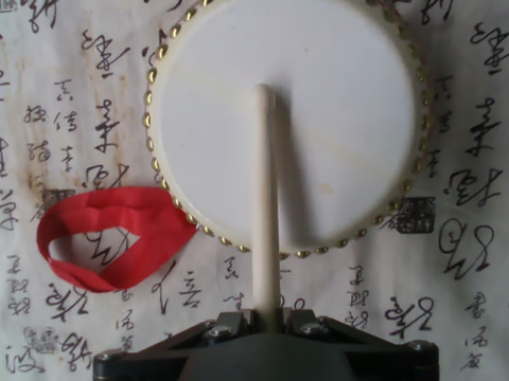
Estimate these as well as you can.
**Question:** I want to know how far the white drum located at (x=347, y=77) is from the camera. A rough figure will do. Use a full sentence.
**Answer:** Looking through the camera, the white drum located at (x=347, y=77) is about 255 mm away.

